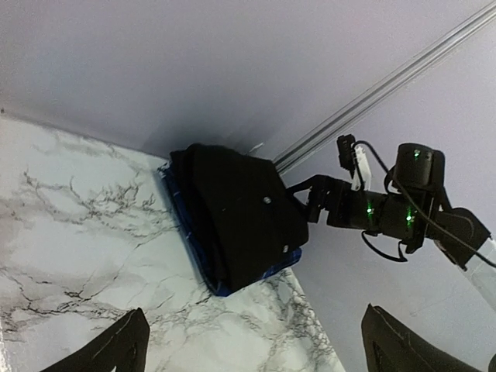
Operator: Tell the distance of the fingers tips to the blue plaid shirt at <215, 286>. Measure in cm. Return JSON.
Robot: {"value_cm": 22.3}
